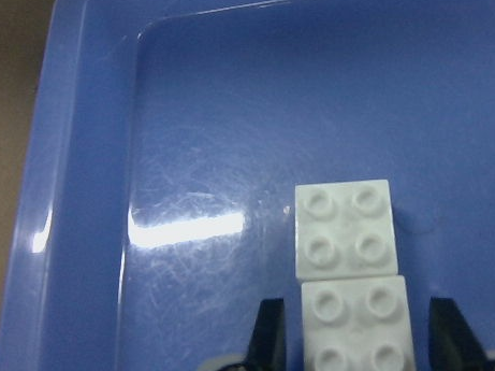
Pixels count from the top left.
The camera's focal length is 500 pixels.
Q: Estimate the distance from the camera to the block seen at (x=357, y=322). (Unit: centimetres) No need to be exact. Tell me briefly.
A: About 15 centimeters from the camera.
